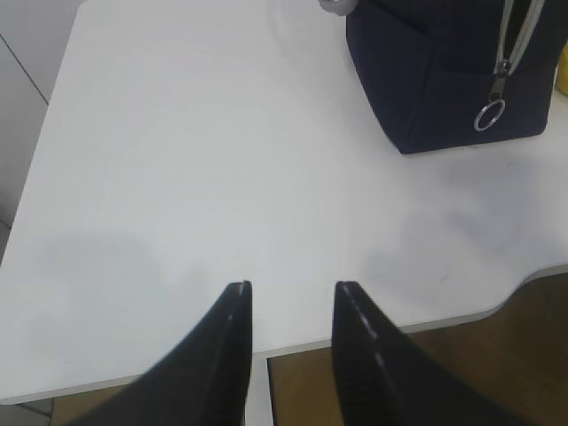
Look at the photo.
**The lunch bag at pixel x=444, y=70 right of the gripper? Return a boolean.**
True

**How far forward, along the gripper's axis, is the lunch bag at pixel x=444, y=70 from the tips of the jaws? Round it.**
Approx. 25cm

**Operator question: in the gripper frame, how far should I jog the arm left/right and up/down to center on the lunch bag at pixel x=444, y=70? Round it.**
Right 12cm / up 4cm

